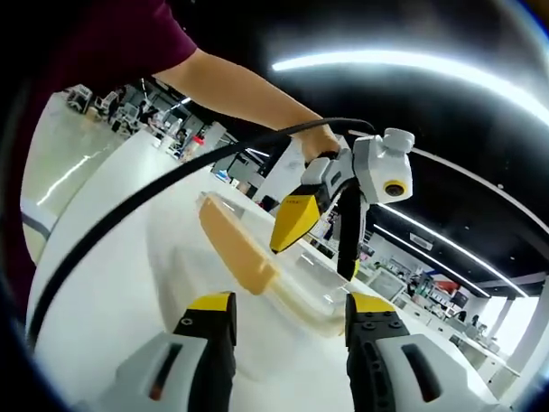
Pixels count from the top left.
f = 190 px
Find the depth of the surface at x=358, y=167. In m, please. 0.179m
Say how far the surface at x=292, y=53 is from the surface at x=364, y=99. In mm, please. 1272mm
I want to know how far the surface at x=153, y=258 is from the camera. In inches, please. 6.1in
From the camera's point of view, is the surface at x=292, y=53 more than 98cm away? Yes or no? yes
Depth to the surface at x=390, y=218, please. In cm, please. 471.9cm
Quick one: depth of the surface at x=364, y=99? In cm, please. 224.2cm
